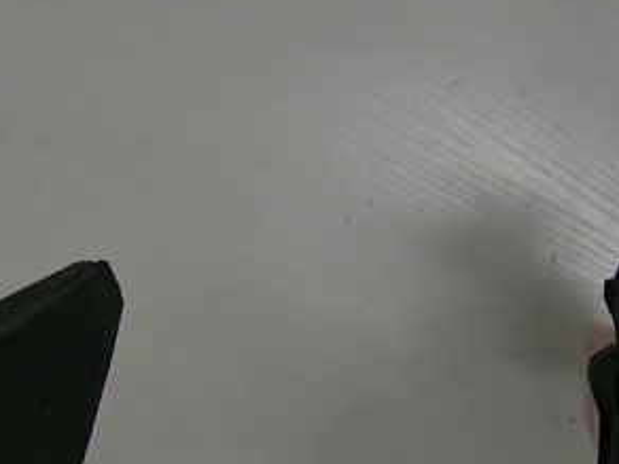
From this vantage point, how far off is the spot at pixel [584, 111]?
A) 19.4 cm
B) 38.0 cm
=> B
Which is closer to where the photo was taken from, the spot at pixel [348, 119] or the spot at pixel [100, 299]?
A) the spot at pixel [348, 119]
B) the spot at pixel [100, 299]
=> B
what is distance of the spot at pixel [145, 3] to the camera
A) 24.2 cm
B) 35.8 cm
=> B
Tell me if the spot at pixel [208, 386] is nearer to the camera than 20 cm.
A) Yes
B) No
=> B
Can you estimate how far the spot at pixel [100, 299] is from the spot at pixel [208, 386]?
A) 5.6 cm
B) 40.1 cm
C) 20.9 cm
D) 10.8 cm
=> C
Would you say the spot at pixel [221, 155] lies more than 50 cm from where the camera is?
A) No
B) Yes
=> A
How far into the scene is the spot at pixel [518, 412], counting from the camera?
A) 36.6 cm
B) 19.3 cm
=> A
